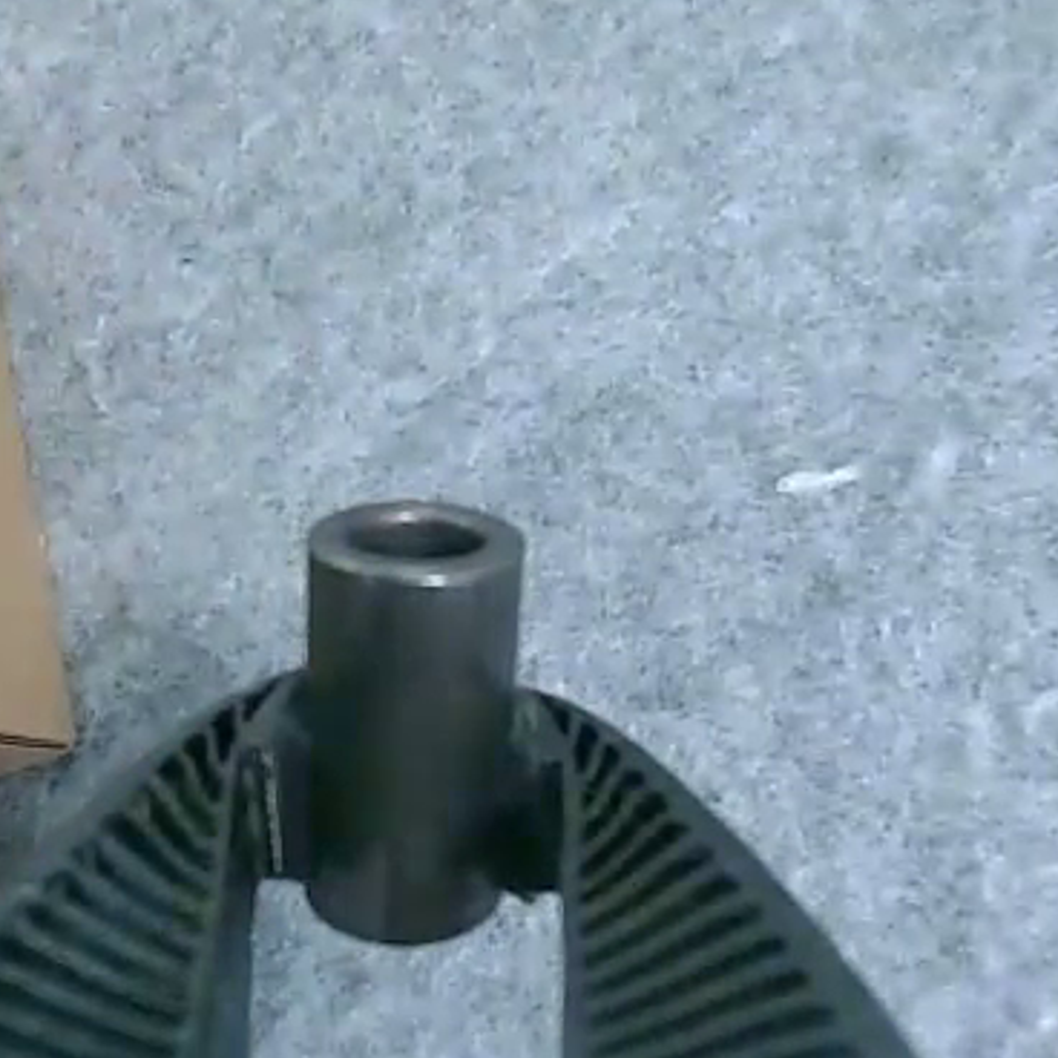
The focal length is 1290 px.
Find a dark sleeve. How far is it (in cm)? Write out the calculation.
Position in the image: (406, 645)
Edge pixels: (396, 944), (423, 502)
Span in the image = sqrt((423 - 396)^2 + (944 - 502)^2) = 443 px
Real span ≈ 4.1 cm
Distance from the camera = focal length * real span / span in the image = 1290 * 4.1 / 443 = 11.9 cm
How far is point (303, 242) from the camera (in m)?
0.25
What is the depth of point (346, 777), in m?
0.12
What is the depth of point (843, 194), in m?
0.22
